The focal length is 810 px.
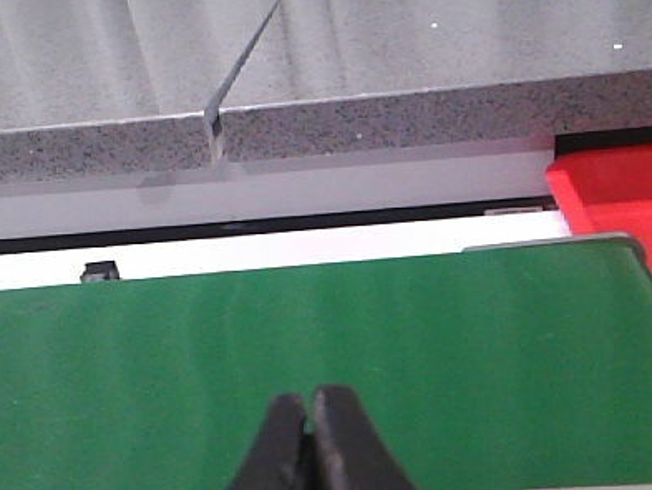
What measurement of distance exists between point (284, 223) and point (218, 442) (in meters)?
0.303

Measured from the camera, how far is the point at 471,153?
533 mm

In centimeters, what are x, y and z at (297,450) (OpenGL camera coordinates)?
(-0.3, -2.4, -9.4)

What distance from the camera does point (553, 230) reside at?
52.2cm

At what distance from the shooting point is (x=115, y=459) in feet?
0.916

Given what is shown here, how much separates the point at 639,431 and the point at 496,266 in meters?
0.112

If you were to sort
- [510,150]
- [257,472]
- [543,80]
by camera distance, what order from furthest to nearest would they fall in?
[510,150], [543,80], [257,472]

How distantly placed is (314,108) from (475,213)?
13.6cm

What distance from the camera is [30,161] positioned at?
546 mm

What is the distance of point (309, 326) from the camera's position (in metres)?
0.336

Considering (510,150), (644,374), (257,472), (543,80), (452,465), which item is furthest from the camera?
(510,150)

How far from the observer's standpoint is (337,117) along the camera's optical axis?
51.5cm

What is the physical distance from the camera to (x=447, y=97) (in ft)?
1.653

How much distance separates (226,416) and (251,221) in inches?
11.64

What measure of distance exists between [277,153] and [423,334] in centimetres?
24.1

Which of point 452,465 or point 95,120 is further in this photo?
point 95,120

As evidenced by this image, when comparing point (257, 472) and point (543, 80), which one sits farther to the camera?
point (543, 80)

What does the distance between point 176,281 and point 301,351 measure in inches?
3.46

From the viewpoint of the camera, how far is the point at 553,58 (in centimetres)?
52.7

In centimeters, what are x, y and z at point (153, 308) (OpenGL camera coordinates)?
(-7.7, -2.8, -36.3)

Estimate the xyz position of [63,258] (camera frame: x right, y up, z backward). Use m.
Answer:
(-0.187, -0.009, -0.577)

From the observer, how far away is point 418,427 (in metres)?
0.275

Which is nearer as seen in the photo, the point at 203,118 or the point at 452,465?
the point at 452,465
